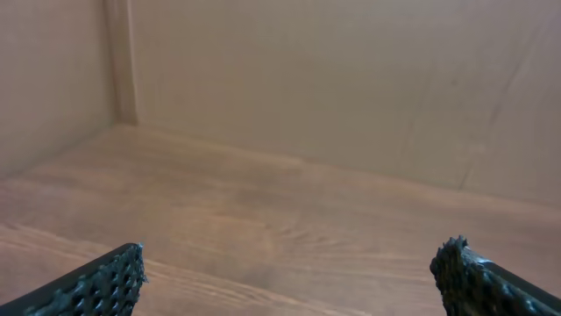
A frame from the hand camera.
**Question:** What distance is pixel (165,44) from the camera at? Tell me briefly.
**Answer:** Looks like 0.644 m.

**Question:** For pixel (74,37) and pixel (148,218), whose distance to the camera is larger? Answer in a sentence.
**Answer:** I'd go with pixel (74,37).

**Question:** Can you tell if pixel (493,145) is more than 1 m away from the camera? True or false?
**Answer:** false

**Question:** Depth comparison between pixel (507,247) and pixel (124,285): which is farther? Tell me briefly.
**Answer:** Probably pixel (507,247).

**Question:** What distance is pixel (445,250) from the camera at? Tell me briefly.
**Answer:** 0.090 m or so.

